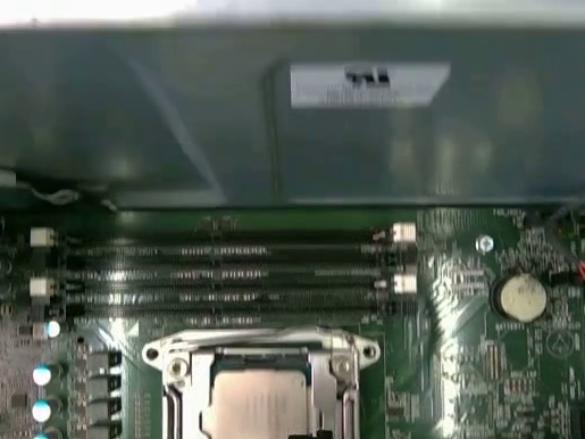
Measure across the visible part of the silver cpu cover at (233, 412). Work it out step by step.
Physical size ~ 8.3 cm
Opposite edges: (163, 415), (358, 409)
Apparent size = sqrt((358 - 163)**2 + (415 - 409)**2) = 195 px
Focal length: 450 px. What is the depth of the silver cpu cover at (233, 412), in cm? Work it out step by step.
Distance = focal length * physical size / apparent size = 450 * 8.3 / 195 = 19.2 cm
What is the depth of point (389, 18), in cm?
6.8
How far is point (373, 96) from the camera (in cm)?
9.4
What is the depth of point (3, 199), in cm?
17.9
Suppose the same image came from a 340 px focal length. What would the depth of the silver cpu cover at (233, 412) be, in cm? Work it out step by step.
Distance = focal length * physical size / apparent size = 340 * 8.3 / 195 = 14.5 cm
